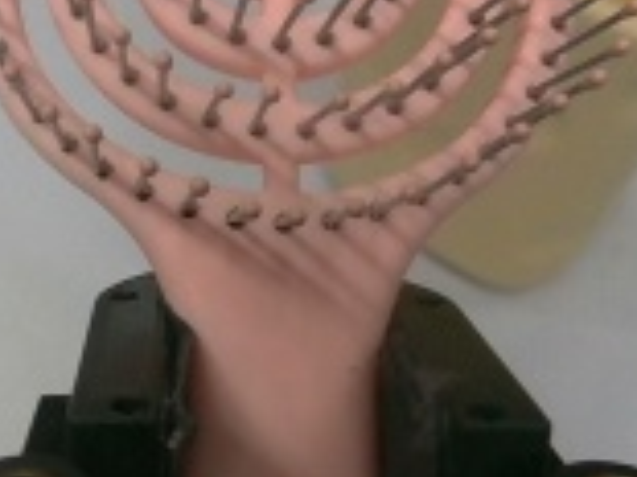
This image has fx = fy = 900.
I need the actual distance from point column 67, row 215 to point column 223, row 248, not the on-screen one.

8.5 inches

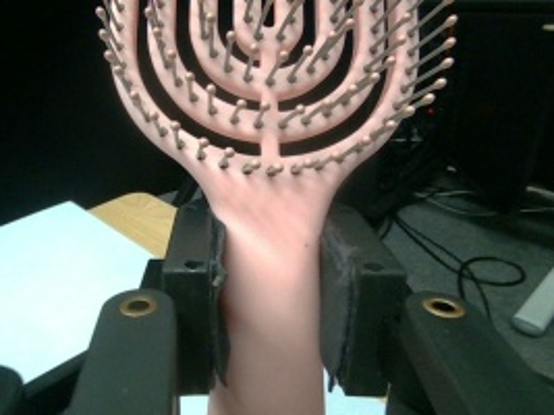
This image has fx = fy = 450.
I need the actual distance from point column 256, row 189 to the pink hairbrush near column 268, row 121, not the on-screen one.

0.5 inches

